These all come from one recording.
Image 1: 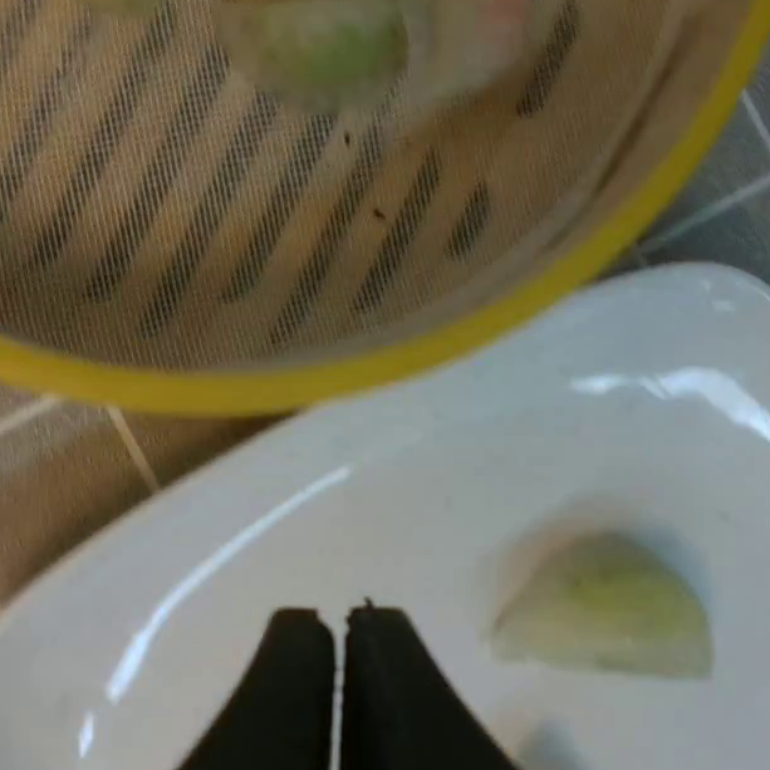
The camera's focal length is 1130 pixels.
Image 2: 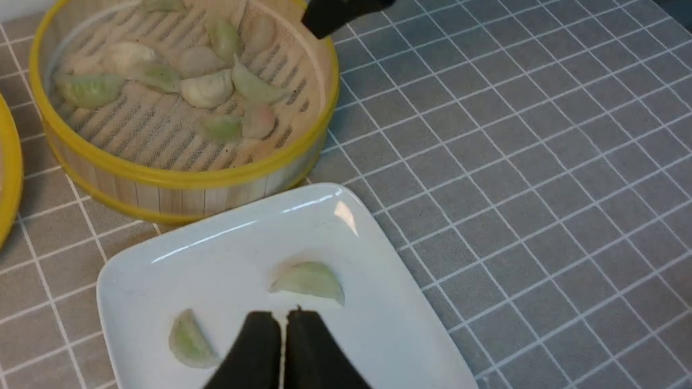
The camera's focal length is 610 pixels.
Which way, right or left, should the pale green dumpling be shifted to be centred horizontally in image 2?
right
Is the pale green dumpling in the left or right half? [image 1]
right
